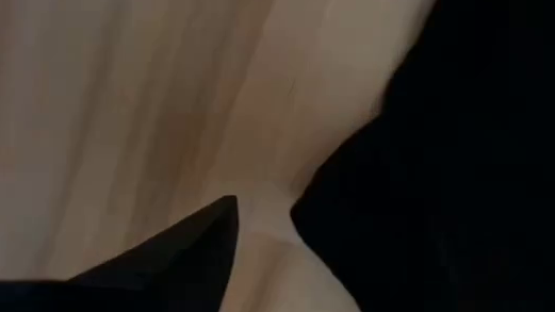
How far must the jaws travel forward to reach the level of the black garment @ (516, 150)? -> 3.0 cm
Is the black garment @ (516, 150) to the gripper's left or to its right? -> Right
